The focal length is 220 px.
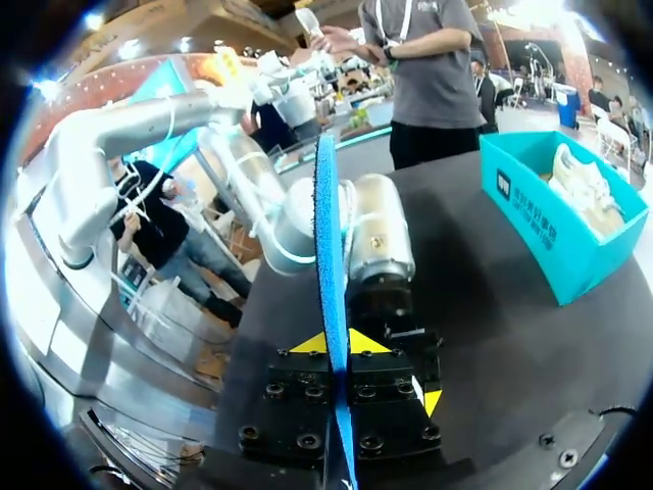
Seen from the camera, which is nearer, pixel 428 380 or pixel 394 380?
pixel 394 380

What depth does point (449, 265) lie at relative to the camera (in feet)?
1.164

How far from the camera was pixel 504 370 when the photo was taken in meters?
0.195

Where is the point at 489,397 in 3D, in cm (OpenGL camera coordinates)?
(19.3, -19.1, -18.1)

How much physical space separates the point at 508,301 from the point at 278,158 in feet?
5.269

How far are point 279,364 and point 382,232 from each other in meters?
0.241

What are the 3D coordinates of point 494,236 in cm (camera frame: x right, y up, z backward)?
(30.5, 3.0, -35.0)

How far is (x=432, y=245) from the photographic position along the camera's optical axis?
403 millimetres

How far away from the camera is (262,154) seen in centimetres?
39.0

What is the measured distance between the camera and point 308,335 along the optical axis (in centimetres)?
36.9

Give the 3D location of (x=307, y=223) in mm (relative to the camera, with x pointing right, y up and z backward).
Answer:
(-46, 38, -288)

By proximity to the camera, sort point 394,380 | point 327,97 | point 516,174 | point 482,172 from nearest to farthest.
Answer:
point 394,380, point 516,174, point 482,172, point 327,97

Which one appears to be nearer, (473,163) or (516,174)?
(516,174)

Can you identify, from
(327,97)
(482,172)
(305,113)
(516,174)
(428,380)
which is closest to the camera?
(428,380)

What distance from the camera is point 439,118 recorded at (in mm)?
598

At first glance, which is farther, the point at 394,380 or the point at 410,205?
the point at 410,205

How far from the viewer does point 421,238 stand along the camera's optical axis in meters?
0.427

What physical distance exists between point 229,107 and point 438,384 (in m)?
0.625

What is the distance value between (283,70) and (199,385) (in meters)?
1.564

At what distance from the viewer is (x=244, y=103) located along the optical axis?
1.287ft

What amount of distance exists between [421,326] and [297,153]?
52.95 inches

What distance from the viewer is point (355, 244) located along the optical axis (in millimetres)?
304

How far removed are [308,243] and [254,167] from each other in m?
0.199
